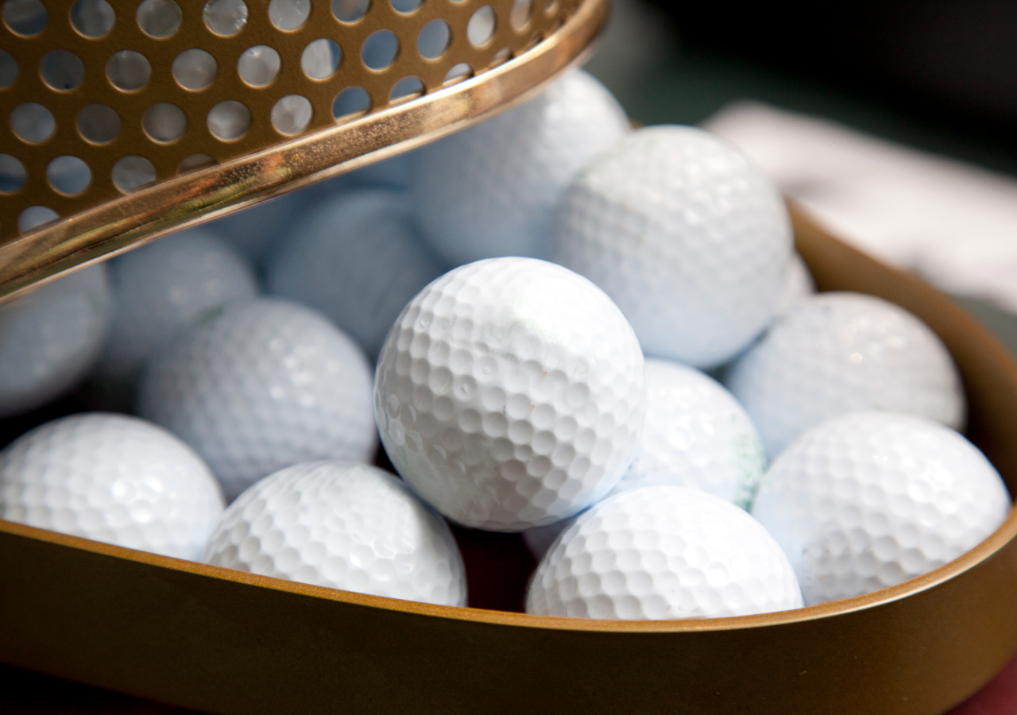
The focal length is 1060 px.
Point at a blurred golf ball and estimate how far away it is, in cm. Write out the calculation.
Pixel: (341, 535)
Opposite edges: (222, 515), (461, 558)
Span in pixels = √((461 - 222)² + (558 - 515)²) = 243 px
True span ≈ 3.9 cm
Depth = focal length · true span / span in pixels = 1060 · 3.9 / 243 = 17.0 cm
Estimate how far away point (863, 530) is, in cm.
17.6
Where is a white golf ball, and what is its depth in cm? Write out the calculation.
Pixel: (664, 562)
Opposite edges: (540, 563), (786, 558)
Span in pixels = √((786 - 540)² + (563 - 558)²) = 246 px
True span ≈ 3.8 cm
Depth = focal length · true span / span in pixels = 1060 · 3.8 / 246 = 16.4 cm
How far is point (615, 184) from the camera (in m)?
0.210
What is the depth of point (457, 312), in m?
0.167
